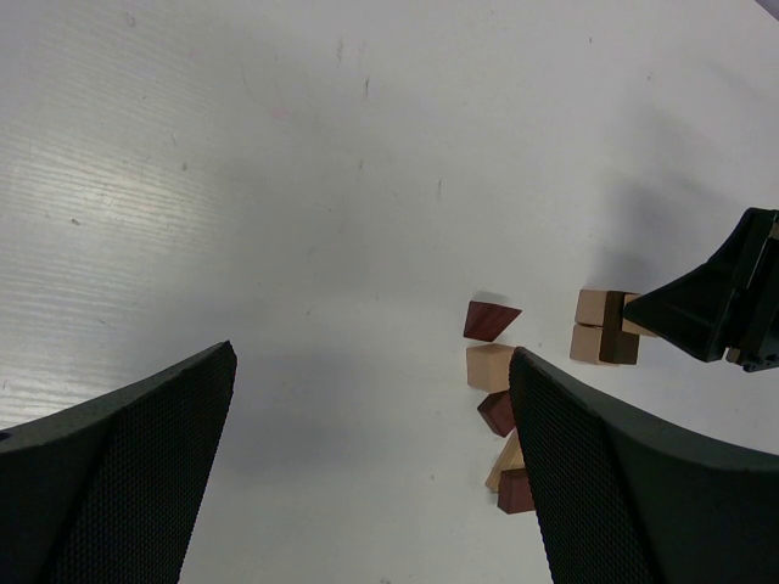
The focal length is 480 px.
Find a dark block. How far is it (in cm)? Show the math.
Position in the image: (488, 319)
Endpoints: (466, 318), (507, 326)
Size in pixels = √((507 - 466)² + (326 - 318)²) = 42 px
Physical size ≈ 3.3 cm
Distance from the camera = focal length × physical size / size in pixels = 480 × 3.3 / 42 = 37.7 cm
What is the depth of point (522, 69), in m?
0.38
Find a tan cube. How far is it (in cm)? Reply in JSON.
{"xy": [488, 359], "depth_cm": 34.8}
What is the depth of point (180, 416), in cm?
11.1
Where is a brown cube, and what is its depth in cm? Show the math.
Position in the image: (515, 498)
Endpoints: (510, 469), (517, 512)
Size in pixels = √((517 - 510)² + (512 - 469)²) = 44 px
Physical size ≈ 3.3 cm
Distance from the camera = focal length × physical size / size in pixels = 480 × 3.3 / 44 = 36.0 cm
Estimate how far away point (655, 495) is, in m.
0.07
